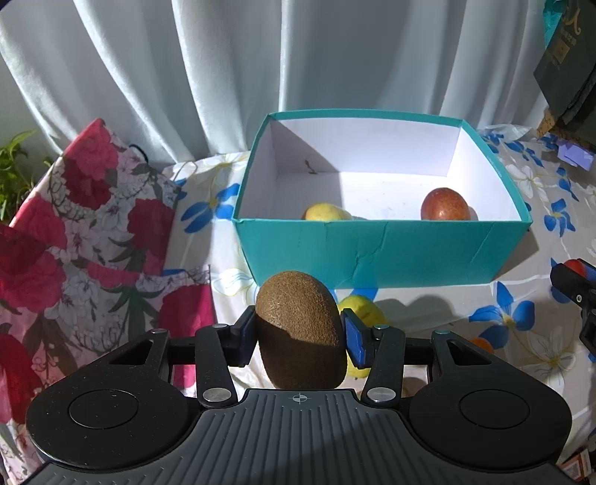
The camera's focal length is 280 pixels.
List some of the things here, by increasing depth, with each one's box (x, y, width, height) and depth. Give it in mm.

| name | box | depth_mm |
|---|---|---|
| reddish-brown round fruit | [469, 337, 25, 17] | 208 |
| yellow-green pear | [337, 295, 51, 83] | 224 |
| reddish-brown round fruit | [421, 188, 49, 32] | 291 |
| yellow-green pear | [302, 203, 50, 18] | 296 |
| white curtain | [0, 0, 545, 164] | 371 |
| teal cardboard box | [233, 109, 299, 179] | 391 |

